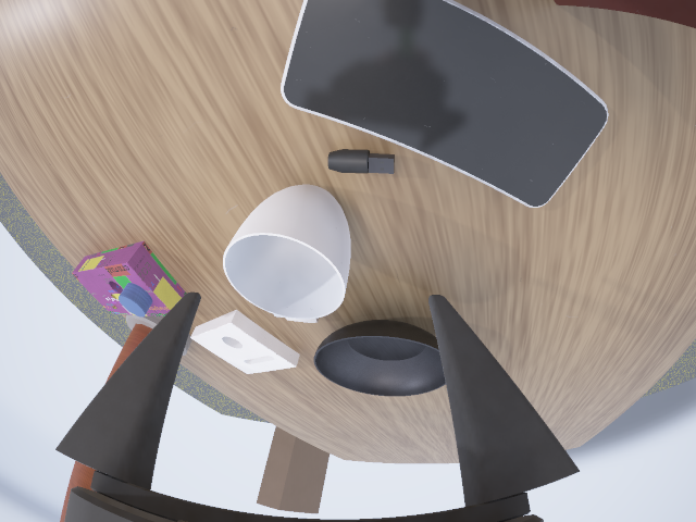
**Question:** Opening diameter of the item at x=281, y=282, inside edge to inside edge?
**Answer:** 5.6 cm.

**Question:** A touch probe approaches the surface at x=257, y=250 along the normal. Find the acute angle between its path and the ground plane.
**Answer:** 9°.

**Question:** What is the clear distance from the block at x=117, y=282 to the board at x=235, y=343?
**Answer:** 3.8 cm.

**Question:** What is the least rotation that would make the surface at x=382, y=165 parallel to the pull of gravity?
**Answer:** 90°.

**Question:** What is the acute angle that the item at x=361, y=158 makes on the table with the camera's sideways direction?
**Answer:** 3°.

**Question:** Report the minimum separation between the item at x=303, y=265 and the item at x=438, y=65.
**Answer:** 3.5 cm.

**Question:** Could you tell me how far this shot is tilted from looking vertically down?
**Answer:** 46°.

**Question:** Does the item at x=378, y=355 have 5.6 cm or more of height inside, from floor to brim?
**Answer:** No.

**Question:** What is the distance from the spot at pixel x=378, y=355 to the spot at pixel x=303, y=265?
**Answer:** 13.9 cm.

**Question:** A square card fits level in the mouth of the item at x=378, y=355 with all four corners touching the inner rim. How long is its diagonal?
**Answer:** 11.2 cm.

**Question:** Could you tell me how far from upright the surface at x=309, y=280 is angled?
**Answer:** 8°.

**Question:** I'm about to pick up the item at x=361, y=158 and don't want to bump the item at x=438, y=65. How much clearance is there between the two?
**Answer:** 0.6 cm.

